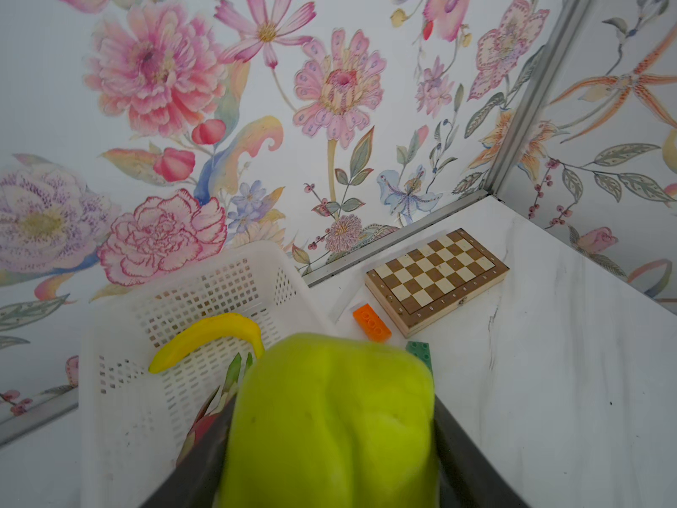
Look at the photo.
Judging from the image, how far is the orange brick near (371, 323) from the white basket near (196, 285)?
a) 24 inches
b) 16 inches
c) 11 inches
d) 35 inches
c

Judging from the image, how far is the yellow-green fruit near (327, 418) from the yellow banana near (203, 338)?
a) 11 inches
b) 16 inches
c) 8 inches
b

Judging from the image, how far is the surface at (501, 222) from the chessboard near (437, 273)?
a) 17 inches
b) 6 inches
c) 10 inches
d) 28 inches
c

